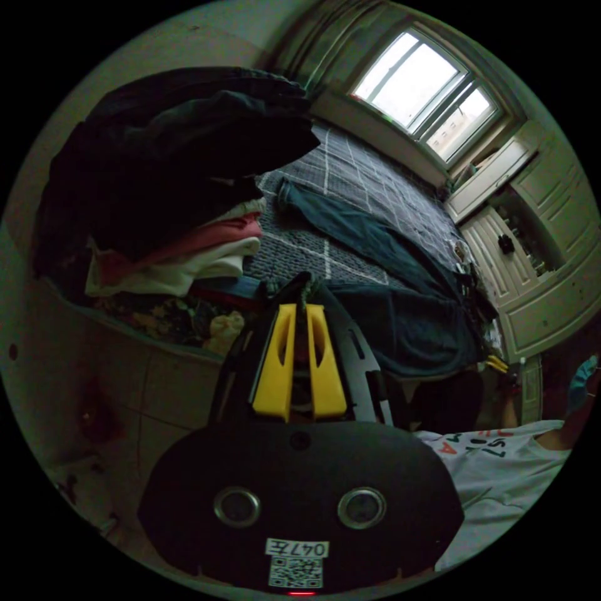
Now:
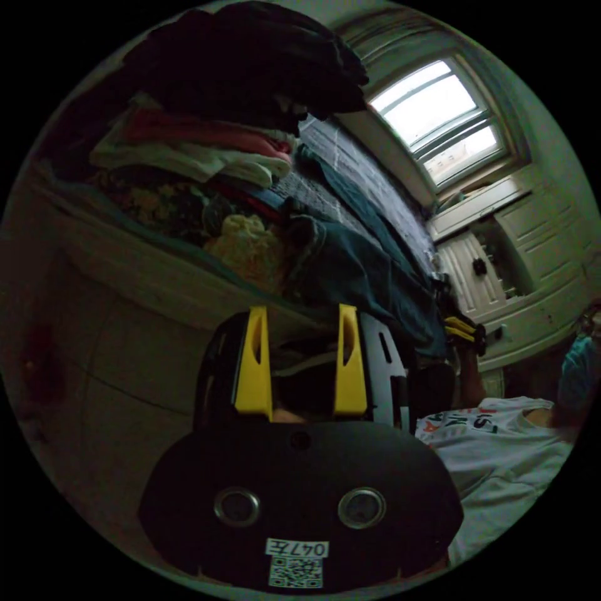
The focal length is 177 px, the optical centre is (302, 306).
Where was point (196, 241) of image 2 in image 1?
[195, 344]
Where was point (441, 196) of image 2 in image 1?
[453, 172]
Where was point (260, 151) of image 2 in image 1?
[223, 240]
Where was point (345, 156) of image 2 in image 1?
[338, 165]
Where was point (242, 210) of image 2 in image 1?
[222, 309]
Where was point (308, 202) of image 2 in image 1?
[287, 267]
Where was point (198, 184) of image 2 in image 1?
[181, 298]
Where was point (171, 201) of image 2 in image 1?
[165, 319]
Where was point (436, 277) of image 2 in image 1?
[461, 270]
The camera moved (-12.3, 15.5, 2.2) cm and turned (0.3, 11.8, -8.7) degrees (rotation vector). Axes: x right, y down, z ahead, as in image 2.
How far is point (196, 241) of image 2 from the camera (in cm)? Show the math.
Same point in image 1: (195, 344)
Lens distortion: too large to triangulate
Depth by eye ≈ 26.4 cm
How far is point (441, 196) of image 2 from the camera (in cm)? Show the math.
Same point in image 1: (453, 172)
Lens distortion: too large to triangulate
Depth by eye ≈ 230.5 cm
